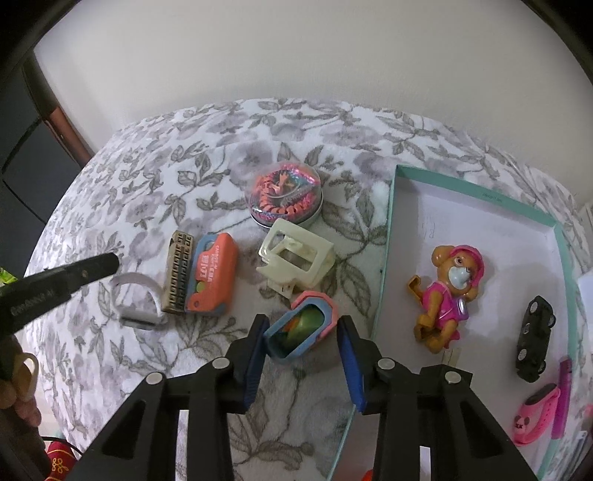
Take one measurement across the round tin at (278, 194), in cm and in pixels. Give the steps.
Real size ~ 6.9 cm
Endpoints: (248, 198), (322, 189)
Size in the image = sqrt((322 - 248)**2 + (198 - 189)**2) = 75 px
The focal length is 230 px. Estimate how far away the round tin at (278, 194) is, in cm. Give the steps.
Depth = focal length * real size / size in the image = 230 * 6.9 / 75 = 21.2 cm
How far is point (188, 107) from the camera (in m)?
0.42
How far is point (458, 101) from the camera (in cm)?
22.2
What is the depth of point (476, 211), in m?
0.18
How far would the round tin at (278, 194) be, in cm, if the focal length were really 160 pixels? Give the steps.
Depth = focal length * real size / size in the image = 160 * 6.9 / 75 = 14.7 cm
